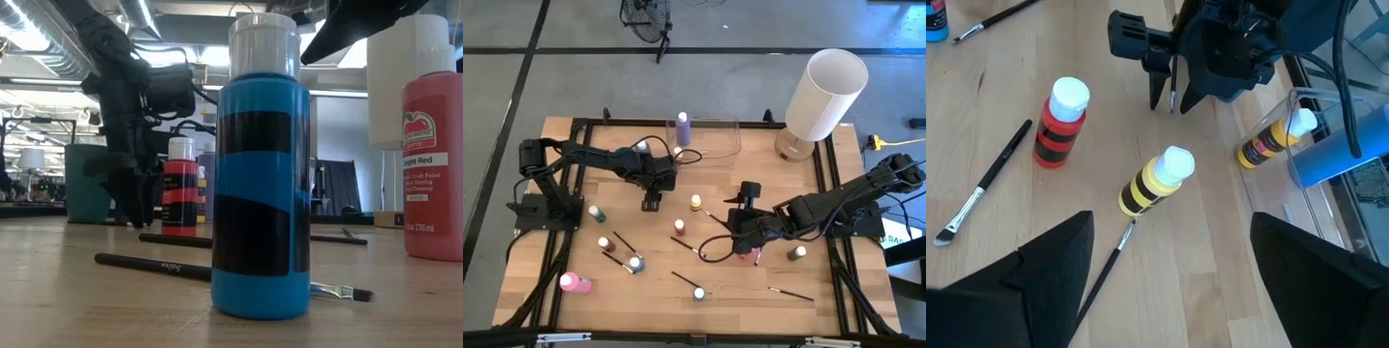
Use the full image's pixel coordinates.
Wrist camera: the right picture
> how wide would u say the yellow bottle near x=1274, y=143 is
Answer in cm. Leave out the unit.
3.5
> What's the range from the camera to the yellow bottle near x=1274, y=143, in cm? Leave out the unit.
36.2
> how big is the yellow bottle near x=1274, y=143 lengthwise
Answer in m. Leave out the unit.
0.105
